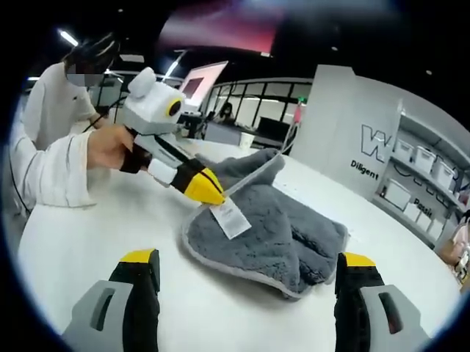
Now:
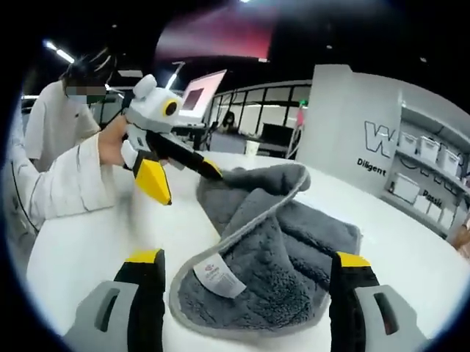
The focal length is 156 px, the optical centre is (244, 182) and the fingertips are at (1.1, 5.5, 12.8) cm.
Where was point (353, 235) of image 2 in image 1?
[340, 233]
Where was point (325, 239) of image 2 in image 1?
[311, 234]
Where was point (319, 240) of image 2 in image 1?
[305, 235]
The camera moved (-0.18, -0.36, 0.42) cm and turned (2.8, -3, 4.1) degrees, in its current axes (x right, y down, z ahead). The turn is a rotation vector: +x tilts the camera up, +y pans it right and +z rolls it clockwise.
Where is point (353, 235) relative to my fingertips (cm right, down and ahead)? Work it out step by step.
Same point in image 1: (340, 233)
Lens distortion: too large to triangulate
Depth by eye ≈ 21.2 cm
Right of the camera ≈ 19.3 cm
Down from the camera ≈ 9.4 cm
Offset = (right, down, depth) − fingertips = (19.3, 9.4, 21.2) − (1.1, 5.5, 12.8) = (18.2, 3.9, 8.4) cm
If I closed now, would that point be between the fingertips? no
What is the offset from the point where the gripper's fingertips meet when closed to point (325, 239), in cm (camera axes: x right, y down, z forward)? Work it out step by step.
Same point in image 1: (311, 234)
Lens distortion: too large to triangulate
Depth by eye ≈ 18.6 cm
Right of the camera ≈ 11.4 cm
Down from the camera ≈ 8.0 cm
Offset = (right, down, depth) − fingertips = (11.4, 8.0, 18.6) − (1.1, 5.5, 12.8) = (10.3, 2.5, 5.8) cm
If I closed now, would that point be between the fingertips? no
